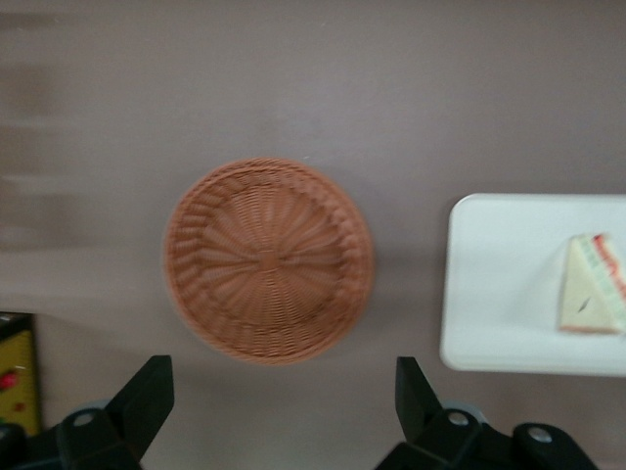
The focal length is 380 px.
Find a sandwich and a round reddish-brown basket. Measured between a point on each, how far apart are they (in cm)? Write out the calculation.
Sandwich: at (593, 299), depth ≈ 55.1 cm
Round reddish-brown basket: at (266, 258), depth ≈ 56.4 cm
Gap across the image ≈ 48.2 cm
Depth gap = 56.4 - 55.1 = 1.3 cm
Distance = √(gap across the image² + depth gap²) = √(48.2² + 1.3²) = 48.2 cm
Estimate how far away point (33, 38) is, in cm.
55.0
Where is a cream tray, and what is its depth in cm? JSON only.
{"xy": [488, 322], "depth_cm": 56.7}
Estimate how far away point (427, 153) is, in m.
0.538
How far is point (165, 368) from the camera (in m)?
0.142
